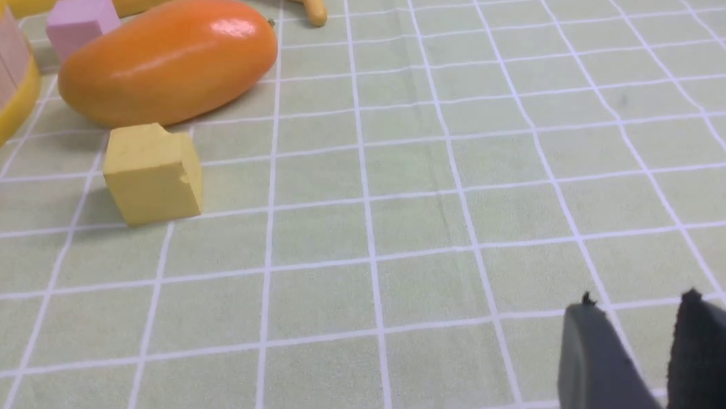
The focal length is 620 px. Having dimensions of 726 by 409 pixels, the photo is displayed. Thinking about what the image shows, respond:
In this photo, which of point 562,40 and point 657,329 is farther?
point 562,40

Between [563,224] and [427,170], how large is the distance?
0.245 feet

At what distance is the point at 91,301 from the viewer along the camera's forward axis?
280 millimetres

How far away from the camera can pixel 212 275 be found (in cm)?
28.4

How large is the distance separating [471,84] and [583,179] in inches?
3.96

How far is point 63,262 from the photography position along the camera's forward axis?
29.8 centimetres

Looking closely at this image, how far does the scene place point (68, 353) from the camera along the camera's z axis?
262 mm

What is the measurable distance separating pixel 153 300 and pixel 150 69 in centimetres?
13.2

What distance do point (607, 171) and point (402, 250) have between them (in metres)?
0.11

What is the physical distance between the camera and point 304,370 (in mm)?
245

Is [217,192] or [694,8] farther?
[694,8]

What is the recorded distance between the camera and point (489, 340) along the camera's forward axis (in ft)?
0.81

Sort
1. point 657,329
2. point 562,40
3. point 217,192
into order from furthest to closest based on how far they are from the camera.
point 562,40 → point 217,192 → point 657,329

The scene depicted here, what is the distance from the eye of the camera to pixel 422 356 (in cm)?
24.4

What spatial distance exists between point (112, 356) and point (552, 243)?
193 mm

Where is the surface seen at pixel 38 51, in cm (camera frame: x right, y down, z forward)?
(-22.5, -10.7, 44.5)

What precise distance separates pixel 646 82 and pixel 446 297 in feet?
0.64

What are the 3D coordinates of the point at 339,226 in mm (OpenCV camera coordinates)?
(-11, 11, 299)

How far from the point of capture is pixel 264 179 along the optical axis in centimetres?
32.9

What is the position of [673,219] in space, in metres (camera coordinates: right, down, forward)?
(0.143, 0.007, 0.280)

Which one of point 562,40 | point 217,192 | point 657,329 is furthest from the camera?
point 562,40

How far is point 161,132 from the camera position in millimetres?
306

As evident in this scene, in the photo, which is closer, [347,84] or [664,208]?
[664,208]
